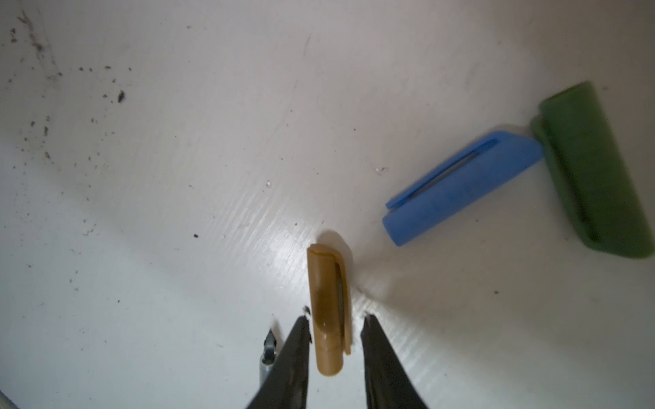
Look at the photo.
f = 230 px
**From the camera's spot, on which side of the blue cap at pixel [461, 187] should I tell someone to look for the orange-brown cap at pixel [328, 311], left or right?
A. left
B. right**
A. left

**Splitting the picture with one vertical line so the orange-brown cap at pixel [328, 311] and the blue cap at pixel [461, 187] land on different sides, which side gets the blue cap at pixel [461, 187]: right or left?
A. right
B. left**
A. right

